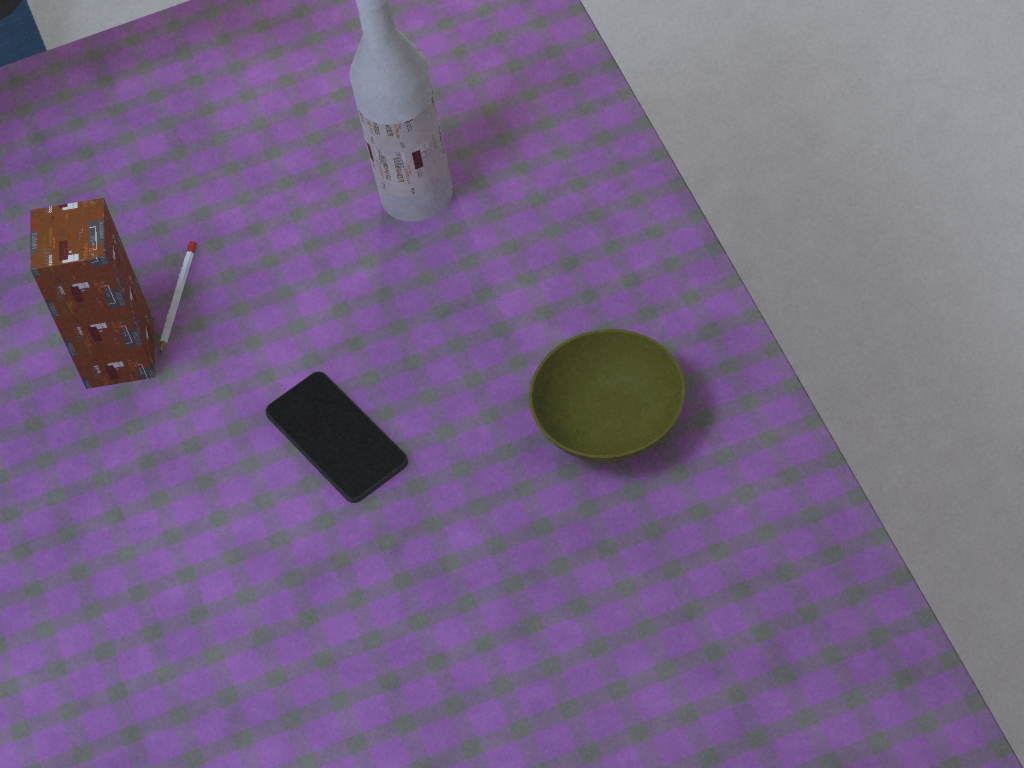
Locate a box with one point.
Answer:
(92,292)

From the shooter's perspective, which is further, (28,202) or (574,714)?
(28,202)

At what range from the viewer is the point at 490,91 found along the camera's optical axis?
95.16 inches

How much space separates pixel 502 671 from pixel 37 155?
825 mm

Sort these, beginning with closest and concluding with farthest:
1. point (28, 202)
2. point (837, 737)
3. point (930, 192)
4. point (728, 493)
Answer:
point (837, 737) < point (728, 493) < point (28, 202) < point (930, 192)

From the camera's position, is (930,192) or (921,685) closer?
(921,685)

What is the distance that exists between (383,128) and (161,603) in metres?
0.507

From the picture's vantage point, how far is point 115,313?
7.082 feet

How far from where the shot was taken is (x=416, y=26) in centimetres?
248.5

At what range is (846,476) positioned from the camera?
209.3 cm

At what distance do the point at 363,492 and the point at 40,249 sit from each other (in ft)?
1.231

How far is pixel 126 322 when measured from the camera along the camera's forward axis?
7.125ft

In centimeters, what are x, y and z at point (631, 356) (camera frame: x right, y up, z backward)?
(11.4, 2.6, -216.9)

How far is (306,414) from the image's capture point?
7.191 ft

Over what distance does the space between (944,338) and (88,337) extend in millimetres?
1470

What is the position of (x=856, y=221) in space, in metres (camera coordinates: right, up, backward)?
(0.513, 0.242, -3.375)

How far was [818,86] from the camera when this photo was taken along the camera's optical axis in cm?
353.6

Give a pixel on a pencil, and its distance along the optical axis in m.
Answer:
[177, 295], 2.295 m

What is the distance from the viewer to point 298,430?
218.2 cm
